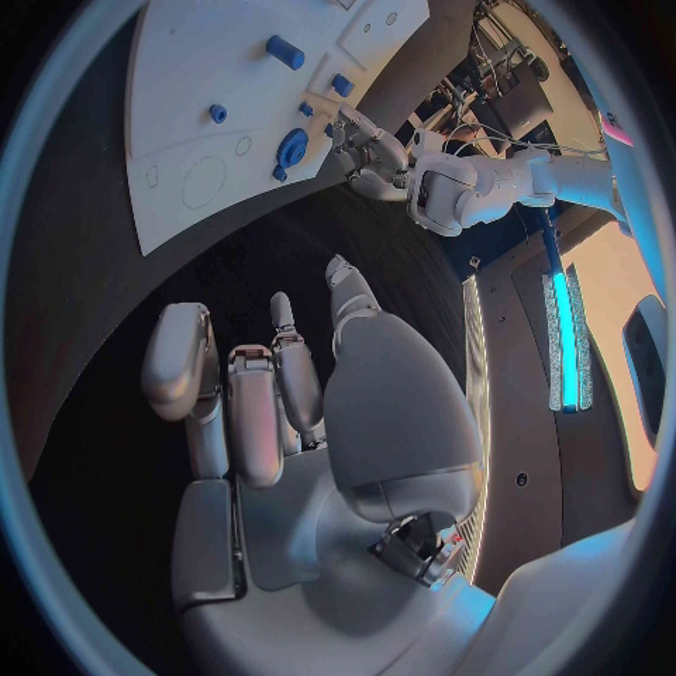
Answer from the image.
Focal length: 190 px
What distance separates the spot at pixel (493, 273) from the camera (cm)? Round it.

around 219 centimetres

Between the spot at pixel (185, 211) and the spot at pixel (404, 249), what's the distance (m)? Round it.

around 1.77 metres

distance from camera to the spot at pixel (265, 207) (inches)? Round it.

around 14 inches

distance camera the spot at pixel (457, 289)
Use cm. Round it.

around 233 centimetres

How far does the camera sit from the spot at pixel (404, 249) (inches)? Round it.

around 64 inches

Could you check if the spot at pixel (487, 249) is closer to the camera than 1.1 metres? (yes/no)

no

